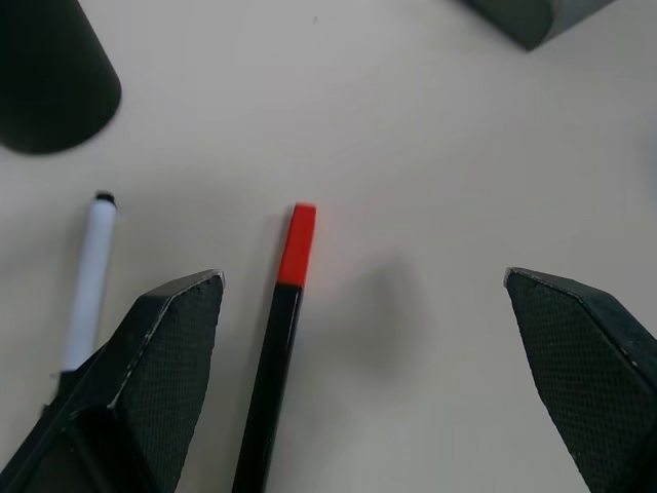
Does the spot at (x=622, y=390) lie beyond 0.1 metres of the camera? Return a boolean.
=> False
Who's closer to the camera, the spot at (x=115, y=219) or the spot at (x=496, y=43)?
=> The spot at (x=115, y=219)
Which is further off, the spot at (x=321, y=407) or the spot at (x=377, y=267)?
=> The spot at (x=377, y=267)
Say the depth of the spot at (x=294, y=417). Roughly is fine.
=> Approx. 0.13 metres
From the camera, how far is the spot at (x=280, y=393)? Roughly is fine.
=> Approx. 0.13 metres
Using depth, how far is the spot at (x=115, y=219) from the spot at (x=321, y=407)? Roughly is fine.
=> Approx. 0.11 metres
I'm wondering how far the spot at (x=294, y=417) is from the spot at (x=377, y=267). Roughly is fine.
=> Approx. 0.06 metres
